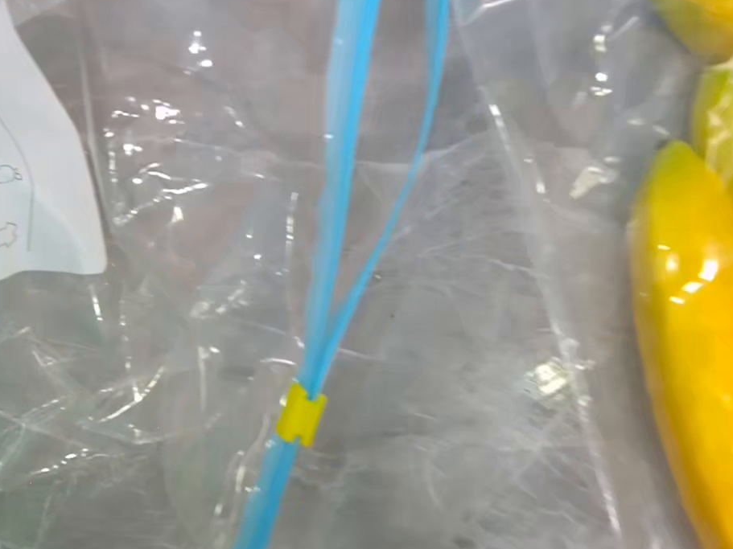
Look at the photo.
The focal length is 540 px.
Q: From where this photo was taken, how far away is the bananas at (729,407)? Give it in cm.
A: Roughly 15 cm.
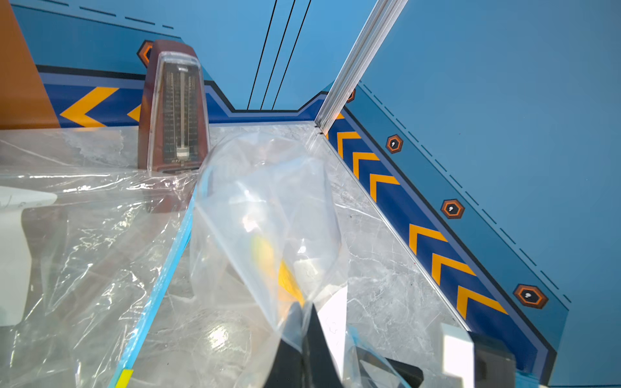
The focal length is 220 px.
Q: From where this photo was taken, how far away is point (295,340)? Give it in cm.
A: Roughly 7 cm.
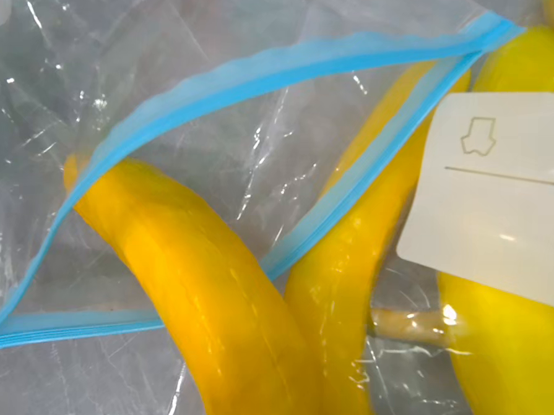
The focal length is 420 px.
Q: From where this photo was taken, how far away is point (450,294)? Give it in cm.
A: Roughly 12 cm.
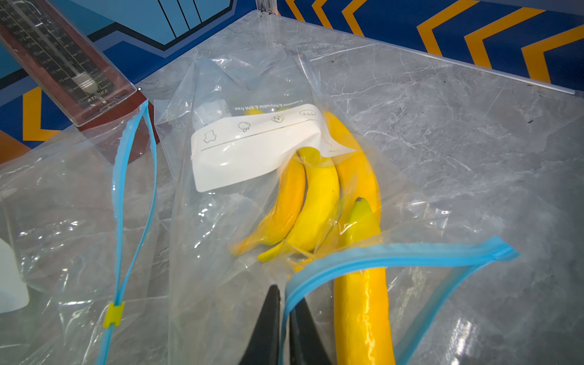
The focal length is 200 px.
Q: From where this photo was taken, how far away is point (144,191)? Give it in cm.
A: Roughly 26 cm.
